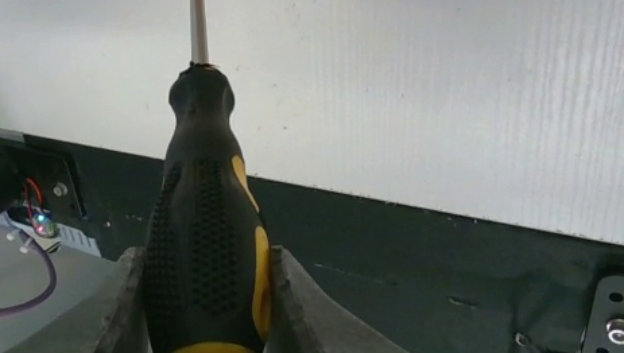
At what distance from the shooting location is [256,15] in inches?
13.84

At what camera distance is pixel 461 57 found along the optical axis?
313mm

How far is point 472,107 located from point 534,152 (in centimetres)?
3.9

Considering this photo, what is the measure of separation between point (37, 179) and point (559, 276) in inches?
17.51

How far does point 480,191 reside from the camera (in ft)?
1.130

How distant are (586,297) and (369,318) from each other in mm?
141

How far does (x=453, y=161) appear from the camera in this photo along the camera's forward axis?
34.2cm

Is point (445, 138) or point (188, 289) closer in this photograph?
point (188, 289)

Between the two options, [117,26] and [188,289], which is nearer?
[188,289]

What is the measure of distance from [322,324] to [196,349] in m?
0.032

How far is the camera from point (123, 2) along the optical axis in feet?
1.280

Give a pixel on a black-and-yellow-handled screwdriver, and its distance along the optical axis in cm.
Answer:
(204, 235), 12.5 cm

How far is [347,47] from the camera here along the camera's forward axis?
337 mm

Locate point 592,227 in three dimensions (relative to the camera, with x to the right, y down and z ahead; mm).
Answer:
(143, 26, 327)

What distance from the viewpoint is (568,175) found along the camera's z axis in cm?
32.0

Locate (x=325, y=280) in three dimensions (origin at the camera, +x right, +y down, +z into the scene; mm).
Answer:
(8, 77, 432)

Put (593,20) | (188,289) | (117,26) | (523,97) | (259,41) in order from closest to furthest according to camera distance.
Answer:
(188,289)
(593,20)
(523,97)
(259,41)
(117,26)

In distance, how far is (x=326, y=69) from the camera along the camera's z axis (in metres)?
0.349
